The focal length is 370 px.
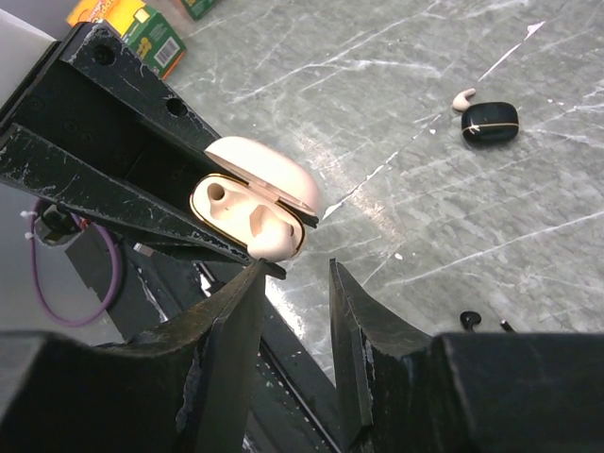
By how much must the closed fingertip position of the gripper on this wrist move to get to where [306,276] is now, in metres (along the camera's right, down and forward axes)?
(0.002, 0.036, 0.247)

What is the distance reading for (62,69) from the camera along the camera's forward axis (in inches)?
5.81

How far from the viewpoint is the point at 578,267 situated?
340 mm

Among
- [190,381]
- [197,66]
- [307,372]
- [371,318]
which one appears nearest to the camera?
[190,381]

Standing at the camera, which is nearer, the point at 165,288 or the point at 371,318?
the point at 371,318

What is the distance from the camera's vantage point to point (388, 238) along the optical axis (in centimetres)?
38.7

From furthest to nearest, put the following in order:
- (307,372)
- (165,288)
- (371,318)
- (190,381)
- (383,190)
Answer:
(165,288)
(383,190)
(307,372)
(371,318)
(190,381)

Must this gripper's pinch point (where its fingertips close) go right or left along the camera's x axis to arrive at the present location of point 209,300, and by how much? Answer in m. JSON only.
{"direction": "left", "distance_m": 0.022}

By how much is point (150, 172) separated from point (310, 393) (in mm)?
277

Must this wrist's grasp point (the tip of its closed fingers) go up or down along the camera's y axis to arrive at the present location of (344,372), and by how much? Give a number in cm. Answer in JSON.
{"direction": "down", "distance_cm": 1.7}

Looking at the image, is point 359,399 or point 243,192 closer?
point 359,399

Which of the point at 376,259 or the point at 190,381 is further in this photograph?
the point at 376,259

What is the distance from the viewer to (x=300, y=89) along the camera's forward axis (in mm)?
454

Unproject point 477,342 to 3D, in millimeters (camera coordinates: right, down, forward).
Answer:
(15, 11, 34)

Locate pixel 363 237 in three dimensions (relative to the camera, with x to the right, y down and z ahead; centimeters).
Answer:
(5.8, 1.3, 39.3)

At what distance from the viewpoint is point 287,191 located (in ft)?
0.468

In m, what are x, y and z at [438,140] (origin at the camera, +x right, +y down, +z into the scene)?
(0.140, -0.091, 0.399)

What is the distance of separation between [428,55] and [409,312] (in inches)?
11.50

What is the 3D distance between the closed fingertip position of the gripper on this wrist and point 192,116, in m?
0.083

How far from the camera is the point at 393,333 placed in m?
0.078

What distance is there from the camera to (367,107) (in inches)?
16.85

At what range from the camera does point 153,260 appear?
0.439 meters

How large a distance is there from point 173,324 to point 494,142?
15.26 inches

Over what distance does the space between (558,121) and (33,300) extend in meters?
0.643

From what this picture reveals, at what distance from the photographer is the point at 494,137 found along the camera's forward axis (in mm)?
369

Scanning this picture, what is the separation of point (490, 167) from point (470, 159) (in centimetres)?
2.1
